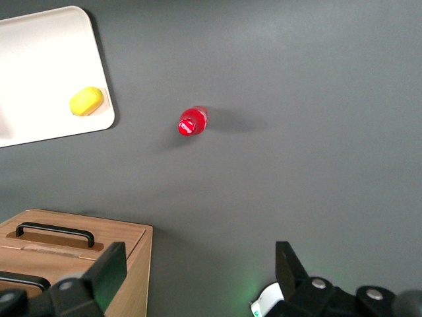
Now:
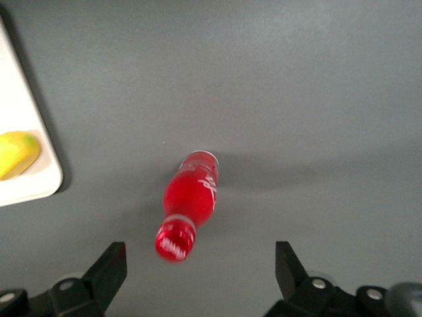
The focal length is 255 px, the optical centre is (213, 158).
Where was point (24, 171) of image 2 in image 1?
[91, 113]
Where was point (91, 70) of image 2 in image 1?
[138, 53]
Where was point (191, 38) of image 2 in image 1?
[197, 39]
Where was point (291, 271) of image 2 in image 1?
on the gripper
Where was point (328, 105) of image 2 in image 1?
[274, 82]
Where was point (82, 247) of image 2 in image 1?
[121, 164]
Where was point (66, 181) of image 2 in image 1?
[116, 120]
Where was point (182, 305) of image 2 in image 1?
[181, 208]
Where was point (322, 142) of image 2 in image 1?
[271, 104]
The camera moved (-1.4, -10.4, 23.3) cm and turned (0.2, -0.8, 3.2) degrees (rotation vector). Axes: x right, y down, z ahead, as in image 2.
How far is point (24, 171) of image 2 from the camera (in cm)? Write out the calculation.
Match in image 1: (91, 113)
Lens distortion: small
Without the rotation = (91, 113) rotated by (-0.2, 0.8, -3.2) degrees = (93, 121)
Shift in x = 93 - 24 = 69 px
Pixels from centre = 93 - 213 = -120 px
Depth = (focal length · move right - pixels from centre · move ahead) / shift = (255 · (-1.4) - (-120) · 23.3) / 69 = (-357 - (-2796)) / 69 = 2439 / 69 = 35.3 cm
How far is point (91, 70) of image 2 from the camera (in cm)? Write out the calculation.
Match in image 1: (138, 53)
Lens distortion: small
Without the rotation = (138, 53) rotated by (-0.2, 0.8, -3.2) degrees = (136, 59)
Shift in x = 136 - 91 = 45 px
Pixels from centre = 136 - 213 = -77 px
Depth = (focal length · move right - pixels from centre · move ahead) / shift = (255 · (-1.4) - (-77) · 23.3) / 45 = (-357 - (-1794.1)) / 45 = 1437.1 / 45 = 31.9 cm
